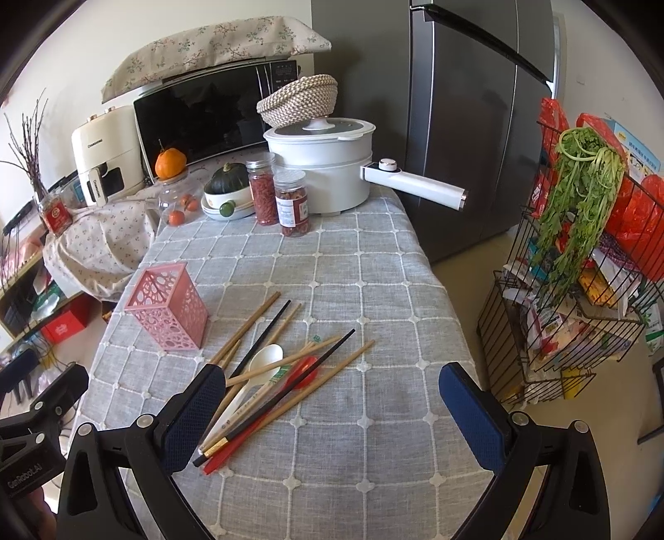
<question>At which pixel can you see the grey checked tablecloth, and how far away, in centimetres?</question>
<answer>column 353, row 266, 41.6 cm</answer>
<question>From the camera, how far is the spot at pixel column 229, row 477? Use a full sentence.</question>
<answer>The spot at pixel column 229, row 477 lies at roughly 19.7 cm from the camera.</answer>
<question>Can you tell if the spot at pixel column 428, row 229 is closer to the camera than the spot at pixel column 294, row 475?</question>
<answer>No.</answer>
